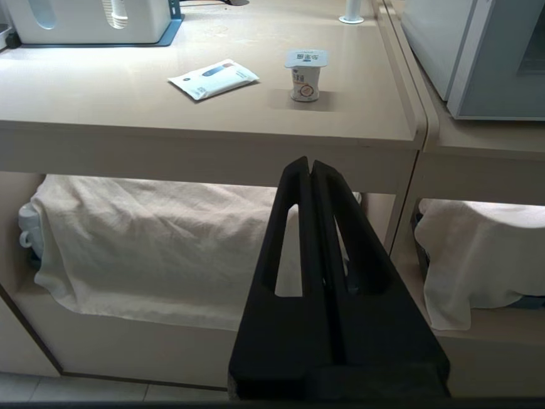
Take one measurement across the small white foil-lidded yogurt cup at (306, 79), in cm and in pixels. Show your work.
Physical size ≈ 7.7 cm
Opposite edges: (306, 49), (306, 101)
Size in pixels = 101 - 49 = 52 px
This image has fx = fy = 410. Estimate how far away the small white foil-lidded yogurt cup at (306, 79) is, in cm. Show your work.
Distance from the camera = focal length × physical size / size in pixels = 410 × 7.7 / 52 = 60.7 cm
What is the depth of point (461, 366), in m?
0.94
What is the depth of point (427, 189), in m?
0.61
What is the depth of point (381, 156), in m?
0.58
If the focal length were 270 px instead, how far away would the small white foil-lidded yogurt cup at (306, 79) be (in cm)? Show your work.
Distance from the camera = focal length × physical size / size in pixels = 270 × 7.7 / 52 = 40.0 cm
